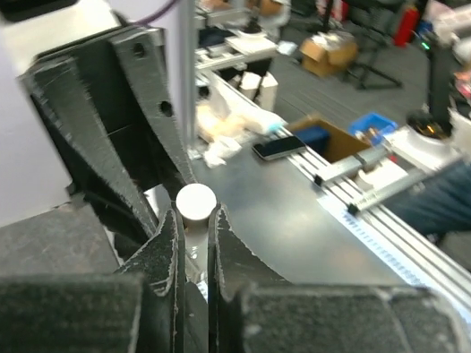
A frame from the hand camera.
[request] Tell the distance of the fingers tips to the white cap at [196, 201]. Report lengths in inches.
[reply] The straight-line distance between the gripper tips and the white cap at [196, 201] is 0.7 inches.
